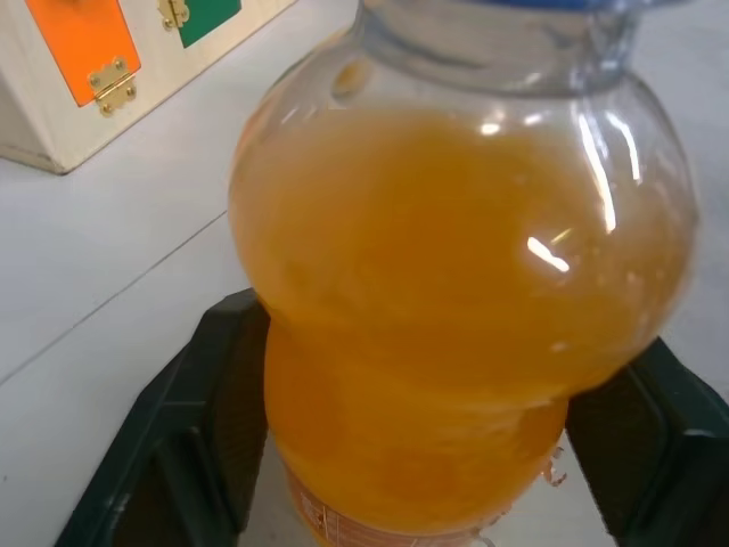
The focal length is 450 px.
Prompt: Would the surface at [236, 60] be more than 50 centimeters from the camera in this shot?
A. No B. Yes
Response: A.

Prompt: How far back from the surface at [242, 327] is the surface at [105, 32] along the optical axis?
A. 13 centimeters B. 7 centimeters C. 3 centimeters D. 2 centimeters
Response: A.

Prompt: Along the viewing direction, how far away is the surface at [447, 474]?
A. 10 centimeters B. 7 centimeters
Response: B.

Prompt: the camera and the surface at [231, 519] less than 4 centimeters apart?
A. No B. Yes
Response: A.

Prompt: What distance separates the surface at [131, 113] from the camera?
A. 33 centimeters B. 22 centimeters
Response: B.

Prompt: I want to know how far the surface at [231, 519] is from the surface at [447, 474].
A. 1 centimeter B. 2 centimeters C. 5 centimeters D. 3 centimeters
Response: D.

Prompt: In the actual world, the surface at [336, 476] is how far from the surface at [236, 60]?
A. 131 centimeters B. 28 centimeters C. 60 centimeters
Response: B.

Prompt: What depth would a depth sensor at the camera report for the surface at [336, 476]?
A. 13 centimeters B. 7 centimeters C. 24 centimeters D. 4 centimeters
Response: B.

